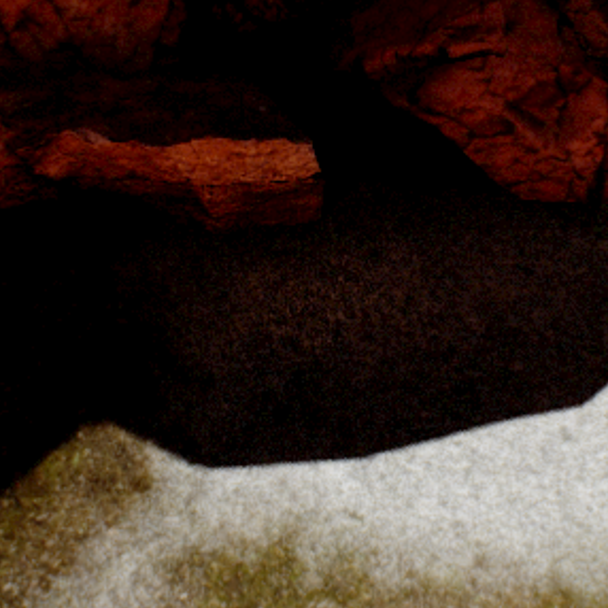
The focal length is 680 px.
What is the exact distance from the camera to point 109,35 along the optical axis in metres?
12.1

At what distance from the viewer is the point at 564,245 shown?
11654 mm

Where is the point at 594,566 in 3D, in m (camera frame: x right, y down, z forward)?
(3.56, 3.12, 8.59)

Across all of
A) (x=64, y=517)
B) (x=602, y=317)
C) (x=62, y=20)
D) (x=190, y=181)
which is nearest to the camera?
(x=64, y=517)

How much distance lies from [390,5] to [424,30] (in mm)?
2062

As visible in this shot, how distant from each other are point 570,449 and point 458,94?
251 inches

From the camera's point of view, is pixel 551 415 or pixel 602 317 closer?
pixel 551 415

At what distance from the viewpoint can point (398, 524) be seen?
8.97 m

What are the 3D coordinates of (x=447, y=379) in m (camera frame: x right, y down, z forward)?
(2.20, 1.07, 10.40)

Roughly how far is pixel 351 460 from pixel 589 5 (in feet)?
30.8

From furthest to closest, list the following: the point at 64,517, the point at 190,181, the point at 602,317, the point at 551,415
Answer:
1. the point at 602,317
2. the point at 551,415
3. the point at 190,181
4. the point at 64,517

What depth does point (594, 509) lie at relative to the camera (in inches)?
357

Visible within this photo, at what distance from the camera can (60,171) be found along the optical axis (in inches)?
364

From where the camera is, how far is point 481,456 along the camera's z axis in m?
9.56

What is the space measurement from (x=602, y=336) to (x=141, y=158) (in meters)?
7.63

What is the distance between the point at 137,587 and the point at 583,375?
6.88 metres

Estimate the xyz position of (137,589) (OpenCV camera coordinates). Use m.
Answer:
(-1.85, 3.14, 8.31)

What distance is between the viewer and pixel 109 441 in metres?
8.82

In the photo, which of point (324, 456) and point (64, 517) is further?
point (324, 456)

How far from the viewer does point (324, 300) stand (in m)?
10.6

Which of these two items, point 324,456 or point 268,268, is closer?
point 324,456

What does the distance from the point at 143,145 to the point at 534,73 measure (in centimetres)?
756

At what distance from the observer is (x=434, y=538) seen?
8843 millimetres
